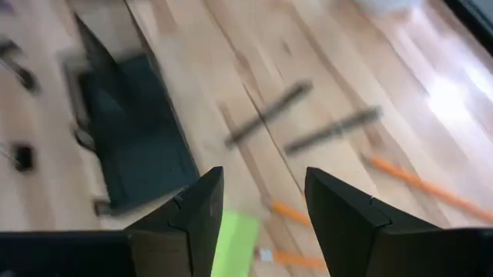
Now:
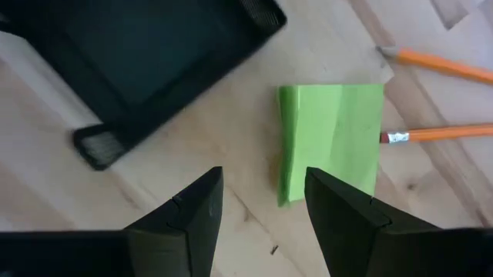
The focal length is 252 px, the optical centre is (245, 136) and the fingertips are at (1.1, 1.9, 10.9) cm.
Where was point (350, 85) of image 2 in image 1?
[243, 216]
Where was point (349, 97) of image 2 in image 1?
[240, 226]
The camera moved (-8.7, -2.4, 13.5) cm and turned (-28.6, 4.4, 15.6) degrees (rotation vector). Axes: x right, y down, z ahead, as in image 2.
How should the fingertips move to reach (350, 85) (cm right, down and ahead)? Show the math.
In image 1: (243, 216)
Lens distortion: small
Without the rotation = (243, 216) rotated by (28.6, -4.4, -15.6) degrees = (228, 89)
Disparity in x = 228 - 350 = -122 px
Pixels from centre = 228 - 245 = -17 px
Depth = (focal length × move right - pixels from centre × move ahead) / disparity = (252 × (-8.7) - (-17) × 13.5) / (-122) = (-2192.4 - (-229.5)) / (-122) = -1962.9 / (-122) = 16.1 cm
Right of the camera = (x - centre x) × depth / focal length = (350 - 245) × 16.1 / 252 = 6.7 cm
Down from the camera = (y - centre y) × depth / focal length = (85 - 136) × 16.1 / 252 = -3.3 cm
Offset = (right, down, depth) - fingertips = (6.7, -3.3, 16.1) - (1.1, 1.9, 10.9) = (5.6, -5.2, 5.2) cm
Between the fingers? no
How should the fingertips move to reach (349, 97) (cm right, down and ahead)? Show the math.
In image 1: (240, 226)
Lens distortion: small
Without the rotation = (240, 226) rotated by (28.6, -4.4, -15.6) degrees = (228, 99)
Disparity in x = 228 - 349 = -121 px
Pixels from centre = 228 - 245 = -17 px
Depth = (focal length × move right - pixels from centre × move ahead) / disparity = (252 × (-8.7) - (-17) × 13.5) / (-121) = (-2192.4 - (-229.5)) / (-121) = -1962.9 / (-121) = 16.2 cm
Right of the camera = (x - centre x) × depth / focal length = (349 - 245) × 16.2 / 252 = 6.7 cm
Down from the camera = (y - centre y) × depth / focal length = (97 - 136) × 16.2 / 252 = -2.5 cm
Offset = (right, down, depth) - fingertips = (6.7, -2.5, 16.2) - (1.1, 1.9, 10.9) = (5.6, -4.4, 5.3) cm
Between the fingers? no
